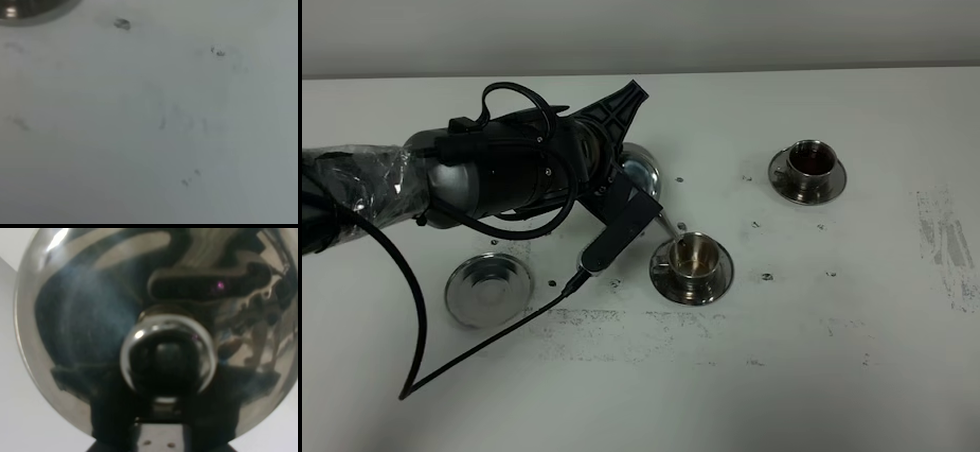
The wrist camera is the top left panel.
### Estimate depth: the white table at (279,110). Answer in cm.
43.9 cm

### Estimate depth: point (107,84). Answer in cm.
44.8 cm

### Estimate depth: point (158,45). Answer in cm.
47.0 cm

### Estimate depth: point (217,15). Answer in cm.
48.9 cm

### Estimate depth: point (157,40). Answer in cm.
47.3 cm

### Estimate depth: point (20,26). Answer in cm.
47.4 cm

